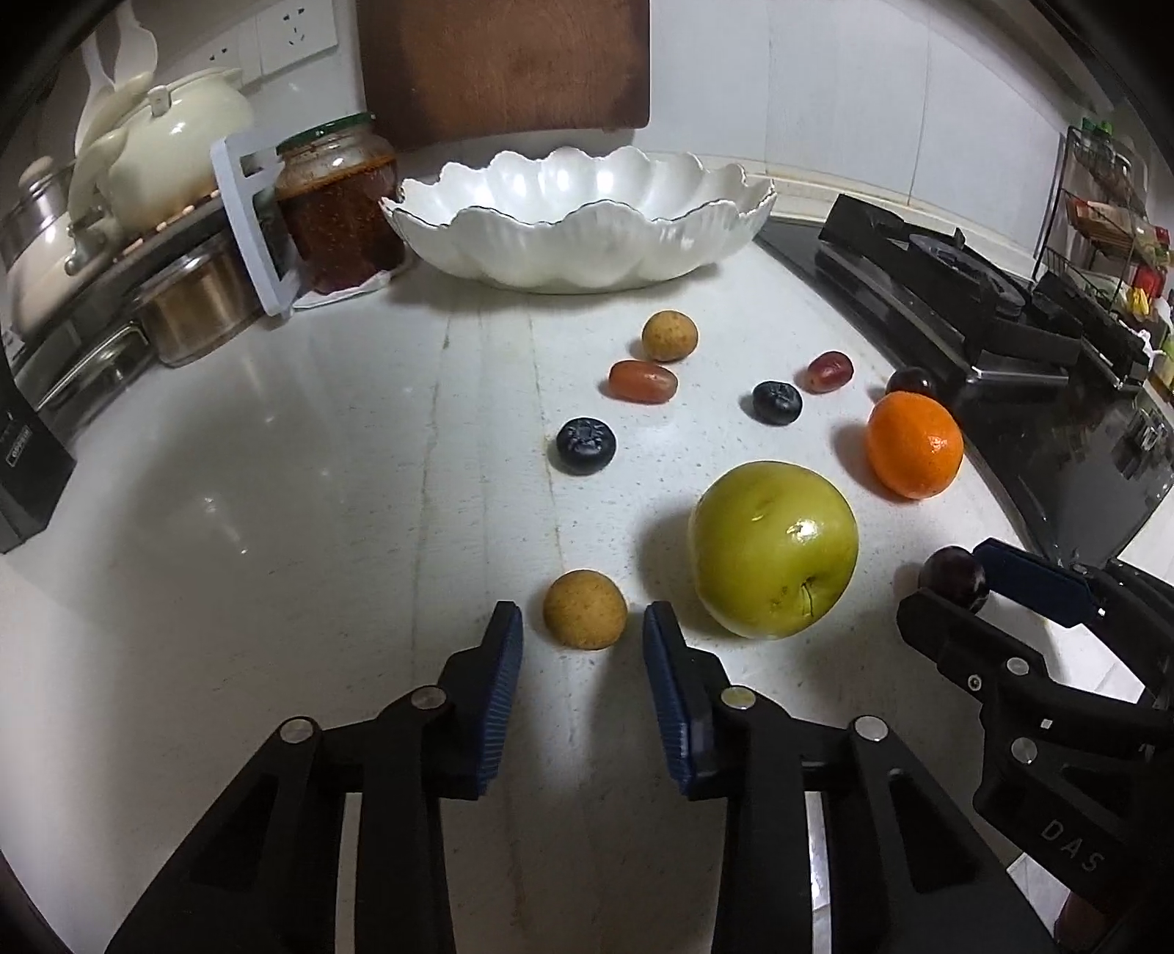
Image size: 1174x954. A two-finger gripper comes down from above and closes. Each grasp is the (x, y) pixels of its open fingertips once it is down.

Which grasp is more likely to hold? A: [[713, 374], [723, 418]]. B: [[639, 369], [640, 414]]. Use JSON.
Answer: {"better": "B", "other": "misses"}

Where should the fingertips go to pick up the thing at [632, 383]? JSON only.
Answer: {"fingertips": [[574, 388], [708, 391]]}

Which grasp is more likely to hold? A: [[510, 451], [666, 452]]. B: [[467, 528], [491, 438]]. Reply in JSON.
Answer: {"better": "A", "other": "misses"}

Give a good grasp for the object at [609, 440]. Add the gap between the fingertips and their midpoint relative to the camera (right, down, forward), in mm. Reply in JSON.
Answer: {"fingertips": [[528, 462], [642, 443]], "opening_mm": 44, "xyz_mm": [2, -18, 170]}

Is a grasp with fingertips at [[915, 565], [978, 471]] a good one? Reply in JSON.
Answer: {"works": false, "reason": "slips"}

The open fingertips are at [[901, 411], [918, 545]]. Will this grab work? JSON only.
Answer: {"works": true}

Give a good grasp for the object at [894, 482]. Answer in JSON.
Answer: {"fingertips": [[853, 470], [959, 481]]}

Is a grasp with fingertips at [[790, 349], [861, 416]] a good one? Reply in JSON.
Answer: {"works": true}

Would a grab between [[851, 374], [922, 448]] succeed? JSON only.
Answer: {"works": false, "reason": "slips"}

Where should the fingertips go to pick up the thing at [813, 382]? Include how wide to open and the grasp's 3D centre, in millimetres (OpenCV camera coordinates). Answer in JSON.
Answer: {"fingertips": [[802, 359], [853, 401]], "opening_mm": 38, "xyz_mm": [124, -60, 198]}

